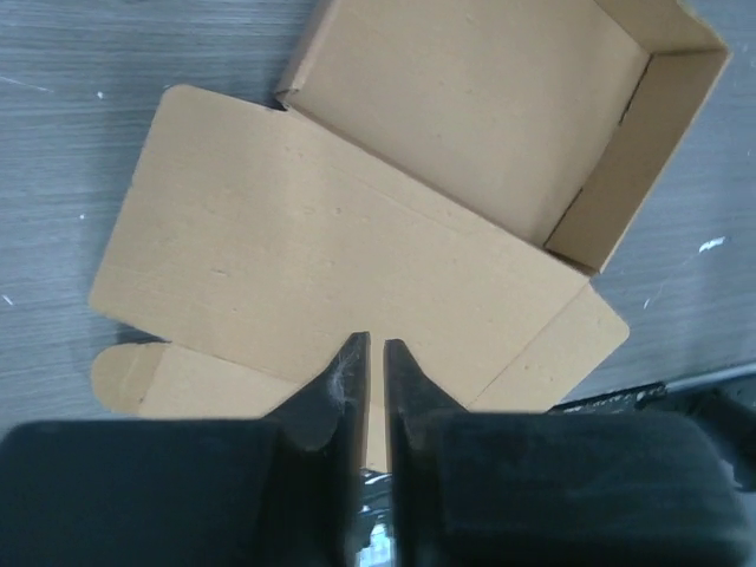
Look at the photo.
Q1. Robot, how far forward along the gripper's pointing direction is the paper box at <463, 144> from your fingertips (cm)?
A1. 21.9

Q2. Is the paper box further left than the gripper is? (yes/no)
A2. no

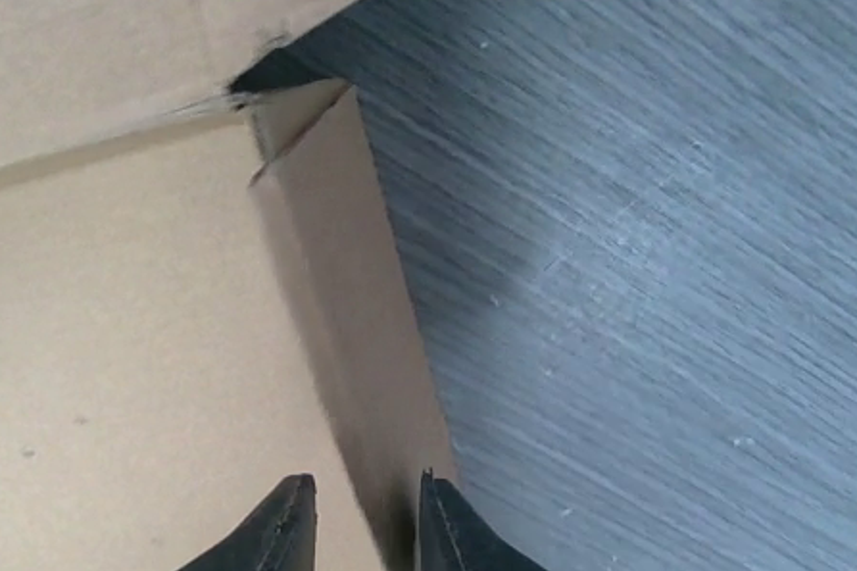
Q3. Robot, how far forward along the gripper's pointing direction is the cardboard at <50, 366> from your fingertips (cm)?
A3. 5.2

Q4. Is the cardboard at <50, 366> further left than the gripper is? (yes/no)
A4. yes

